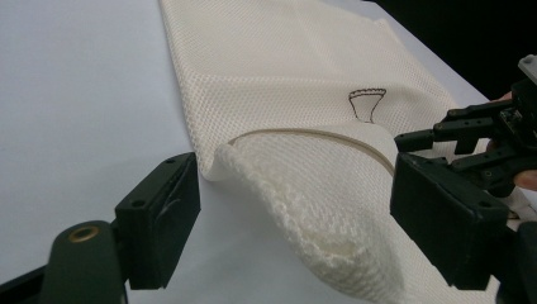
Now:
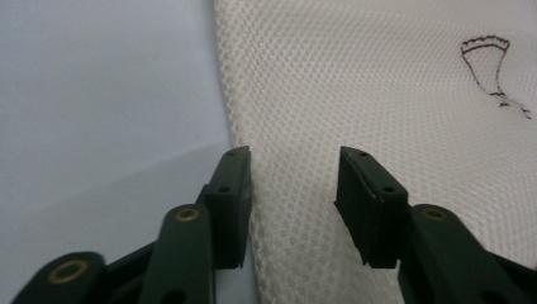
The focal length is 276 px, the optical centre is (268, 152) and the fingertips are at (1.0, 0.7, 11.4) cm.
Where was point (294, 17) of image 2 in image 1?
[231, 89]
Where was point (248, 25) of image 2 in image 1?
[204, 100]
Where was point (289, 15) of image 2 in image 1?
[228, 89]
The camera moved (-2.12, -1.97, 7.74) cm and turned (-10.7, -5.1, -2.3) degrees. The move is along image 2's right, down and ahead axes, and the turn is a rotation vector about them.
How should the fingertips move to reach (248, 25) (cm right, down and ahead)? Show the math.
Same point in image 1: (204, 100)
Lens distortion: small
Corrected for the turn = (204, 100) rotated by (10.7, 5.1, 2.3) degrees = (230, 43)
Parallax in x = 230 - 248 = -18 px
Pixels from centre = 230 - 268 = -38 px
Depth = (focal length × move right - pixels from centre × move ahead) / parallax = (276 × (-2.12) - (-38) × 7.74) / (-18) = (-585.12 - (-294.12)) / (-18) = -291 / (-18) = 16.2 cm
Right of the camera = (x - centre x) × depth / focal length = (248 - 268) × 16.2 / 276 = -1.2 cm
Down from the camera = (y - centre y) × depth / focal length = (25 - 152) × 16.2 / 276 = -7.5 cm
From the fingertips = (right, down, depth) - fingertips = (-1.2, -7.5, 16.2) - (1.0, 0.7, 11.4) = (-2.2, -8.2, 4.8) cm
Between the fingers? no
